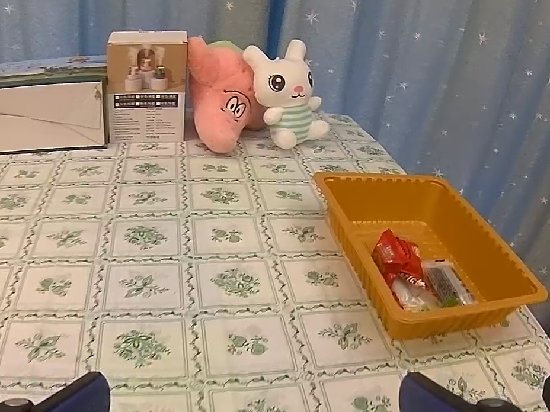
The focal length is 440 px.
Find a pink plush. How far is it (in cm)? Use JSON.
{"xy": [222, 80], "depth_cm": 71.0}
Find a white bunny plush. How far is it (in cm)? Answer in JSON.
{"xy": [284, 80], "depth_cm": 69.2}
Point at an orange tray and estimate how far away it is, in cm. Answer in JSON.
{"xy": [419, 208], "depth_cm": 61.6}
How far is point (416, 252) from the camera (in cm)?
51.8
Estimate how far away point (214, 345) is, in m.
0.41
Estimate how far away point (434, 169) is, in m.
1.05
